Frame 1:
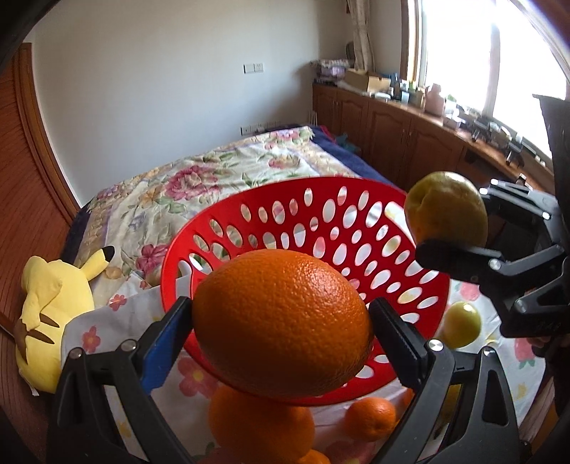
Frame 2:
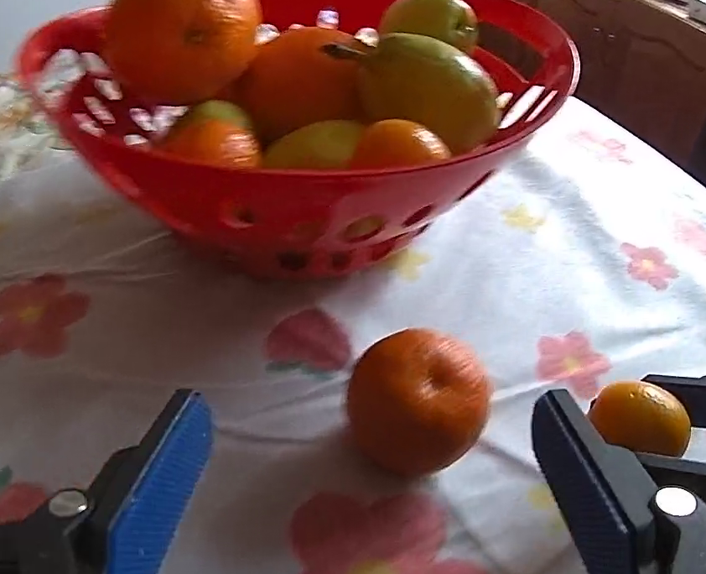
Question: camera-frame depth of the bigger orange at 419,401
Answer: Depth: 14.2 cm.

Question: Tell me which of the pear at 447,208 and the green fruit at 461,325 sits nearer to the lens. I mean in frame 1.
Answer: The pear is closer.

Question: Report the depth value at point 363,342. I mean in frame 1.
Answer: Somewhere near 8.2 cm.

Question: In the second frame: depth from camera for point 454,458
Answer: I'd estimate 14.9 cm.

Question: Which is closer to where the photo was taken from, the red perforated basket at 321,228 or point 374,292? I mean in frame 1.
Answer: Point 374,292, I think.

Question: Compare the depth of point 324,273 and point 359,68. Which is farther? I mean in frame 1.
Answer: Farther: point 359,68

